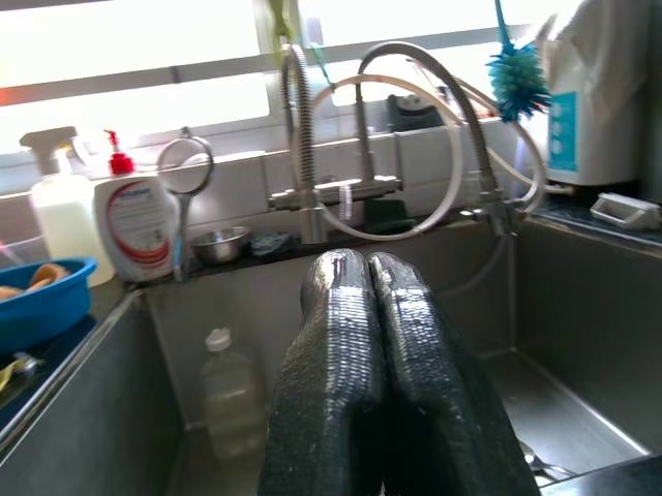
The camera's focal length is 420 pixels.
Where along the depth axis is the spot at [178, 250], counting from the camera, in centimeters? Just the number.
53.8
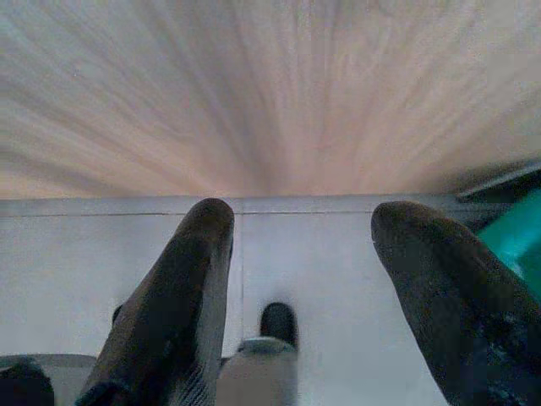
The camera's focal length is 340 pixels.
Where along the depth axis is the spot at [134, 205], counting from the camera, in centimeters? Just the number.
70.5
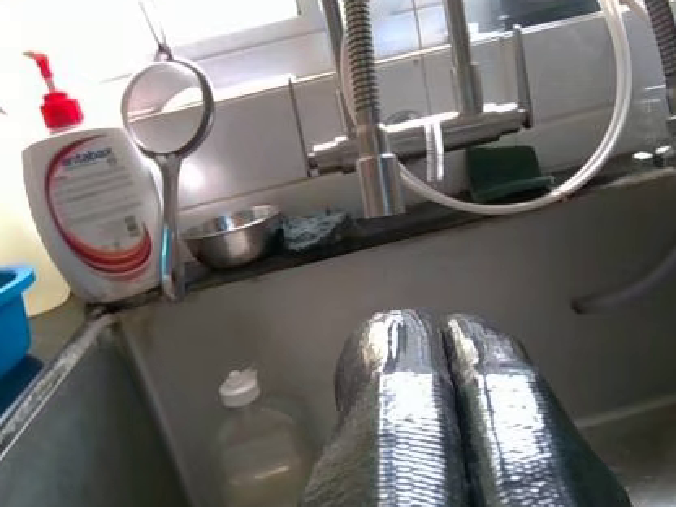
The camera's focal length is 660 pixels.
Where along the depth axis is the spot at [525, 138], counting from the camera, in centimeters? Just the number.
57.9
